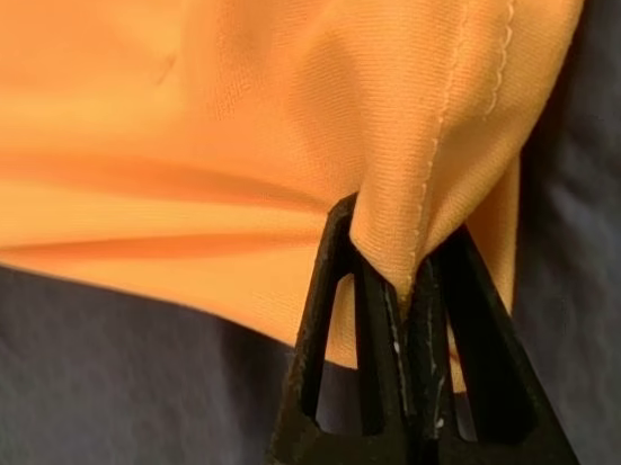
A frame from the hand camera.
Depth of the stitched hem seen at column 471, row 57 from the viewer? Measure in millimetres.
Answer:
~102 mm
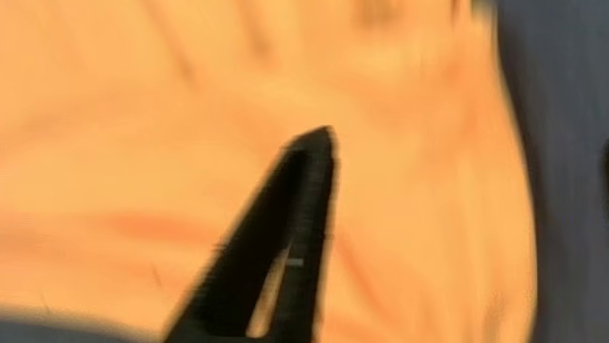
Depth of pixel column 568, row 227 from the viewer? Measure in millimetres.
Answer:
~193 mm
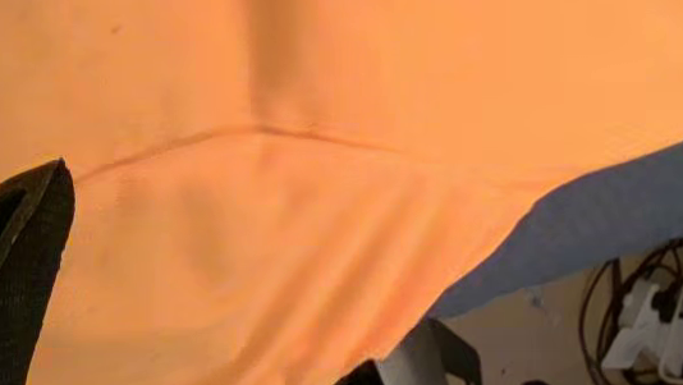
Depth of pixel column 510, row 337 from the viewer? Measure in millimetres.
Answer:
~1131 mm
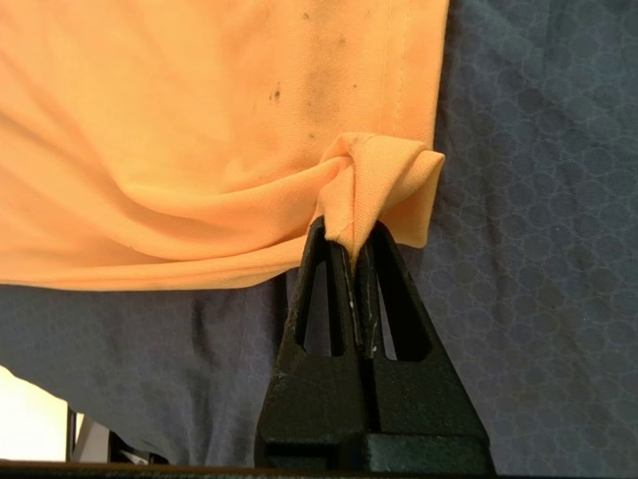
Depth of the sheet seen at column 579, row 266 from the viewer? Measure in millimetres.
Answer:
~127 mm
